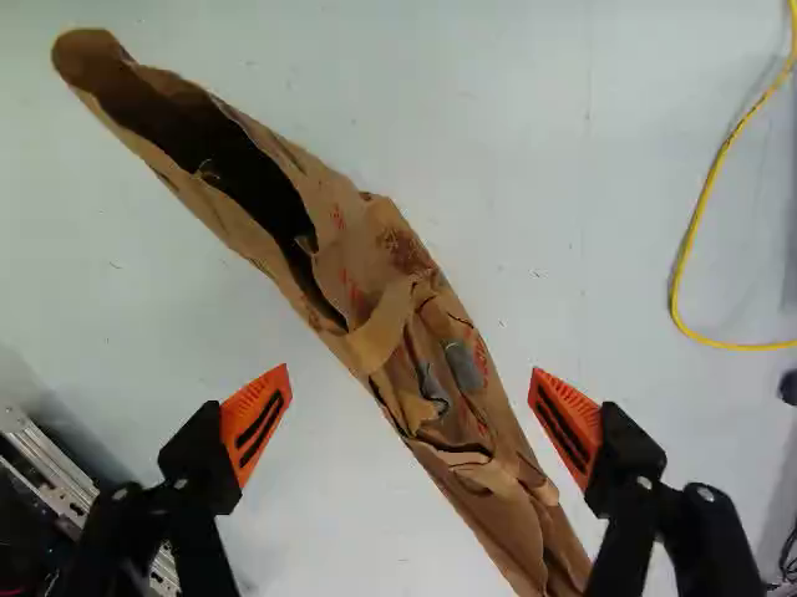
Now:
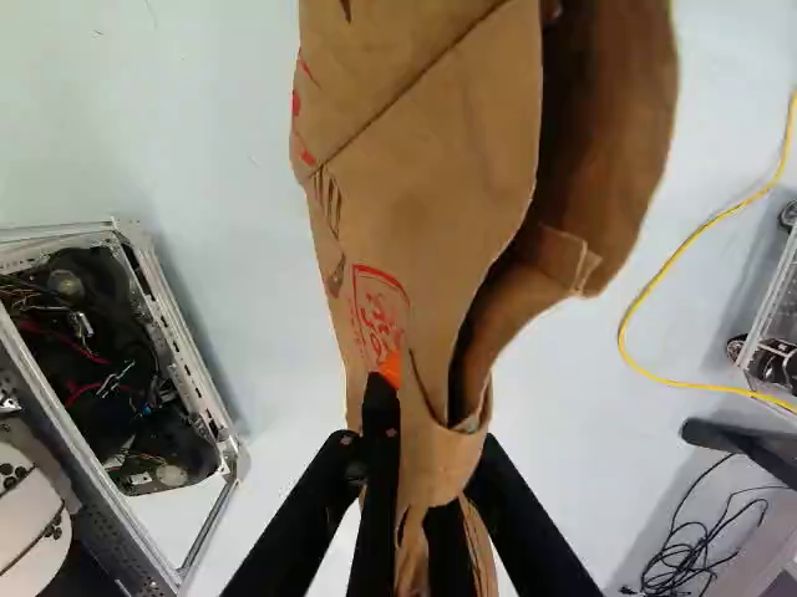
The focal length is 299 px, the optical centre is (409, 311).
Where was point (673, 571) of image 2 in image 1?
out of view
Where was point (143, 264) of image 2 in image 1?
[24, 449]
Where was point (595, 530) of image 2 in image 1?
hidden
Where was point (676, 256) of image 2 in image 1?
[708, 187]
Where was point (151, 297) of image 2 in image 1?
[47, 487]
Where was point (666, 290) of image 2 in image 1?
[710, 233]
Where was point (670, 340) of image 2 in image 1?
[735, 292]
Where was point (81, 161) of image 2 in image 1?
out of view
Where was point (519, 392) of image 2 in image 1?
hidden
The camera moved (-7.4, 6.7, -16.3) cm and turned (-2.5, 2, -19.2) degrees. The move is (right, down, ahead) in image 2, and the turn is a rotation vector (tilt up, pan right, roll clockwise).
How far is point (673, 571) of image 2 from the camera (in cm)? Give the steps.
Match in image 1: out of view, so can't triangulate
Depth ~ 104.2 cm
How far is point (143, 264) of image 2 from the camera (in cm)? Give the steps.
Match in image 1: (24, 449)
Lens distortion: too large to triangulate
Depth ~ 50.0 cm
